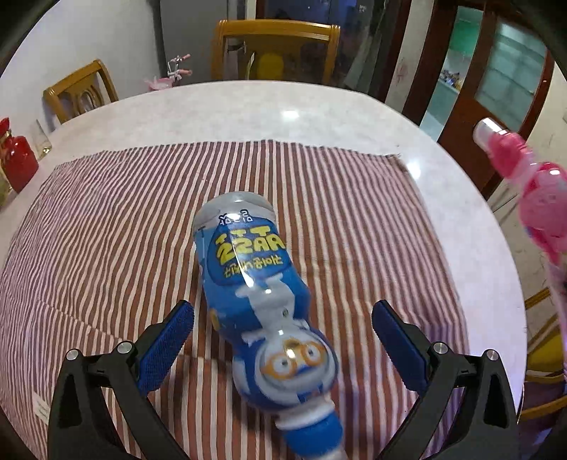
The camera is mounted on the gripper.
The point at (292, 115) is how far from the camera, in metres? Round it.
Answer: 0.31
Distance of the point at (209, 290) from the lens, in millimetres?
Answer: 99
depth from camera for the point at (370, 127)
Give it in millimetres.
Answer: 316
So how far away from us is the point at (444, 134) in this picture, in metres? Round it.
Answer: 1.44
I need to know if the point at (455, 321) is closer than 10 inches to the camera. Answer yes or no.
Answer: Yes
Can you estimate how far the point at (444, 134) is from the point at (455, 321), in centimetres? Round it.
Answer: 215
